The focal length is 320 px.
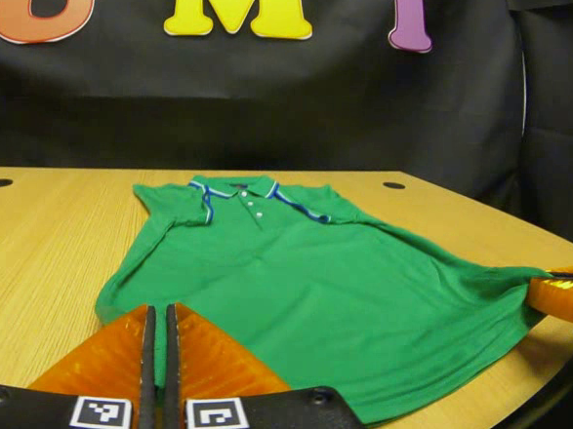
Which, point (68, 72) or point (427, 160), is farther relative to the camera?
point (427, 160)

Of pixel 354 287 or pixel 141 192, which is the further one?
pixel 141 192

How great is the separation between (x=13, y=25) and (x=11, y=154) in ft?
1.19

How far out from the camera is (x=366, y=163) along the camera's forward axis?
0.81 meters

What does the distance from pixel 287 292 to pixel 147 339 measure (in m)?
0.16

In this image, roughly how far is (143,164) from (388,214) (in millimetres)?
510

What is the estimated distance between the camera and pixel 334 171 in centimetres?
78.1

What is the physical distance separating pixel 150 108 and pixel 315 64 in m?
0.39

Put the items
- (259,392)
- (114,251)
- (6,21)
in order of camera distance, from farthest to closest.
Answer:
(6,21) > (114,251) > (259,392)

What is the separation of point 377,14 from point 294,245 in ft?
2.35

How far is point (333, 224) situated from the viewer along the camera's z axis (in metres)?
0.41

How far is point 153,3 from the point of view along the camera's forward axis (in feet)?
1.56

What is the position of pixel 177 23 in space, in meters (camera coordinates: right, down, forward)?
(-0.189, -0.454, 0.513)

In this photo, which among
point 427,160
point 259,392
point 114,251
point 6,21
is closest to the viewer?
point 259,392

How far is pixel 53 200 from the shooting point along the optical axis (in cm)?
34.9

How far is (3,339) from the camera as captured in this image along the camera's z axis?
0.13m

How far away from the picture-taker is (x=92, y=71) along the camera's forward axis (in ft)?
1.60

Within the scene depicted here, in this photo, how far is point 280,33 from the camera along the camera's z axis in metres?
0.59

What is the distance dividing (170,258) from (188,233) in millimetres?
59

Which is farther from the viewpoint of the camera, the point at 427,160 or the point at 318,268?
the point at 427,160

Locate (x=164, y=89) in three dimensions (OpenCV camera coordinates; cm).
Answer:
(-23.6, -29.7, 56.1)

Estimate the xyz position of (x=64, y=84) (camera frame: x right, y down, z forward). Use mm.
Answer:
(-440, -316, 475)

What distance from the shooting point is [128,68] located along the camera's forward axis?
515 mm
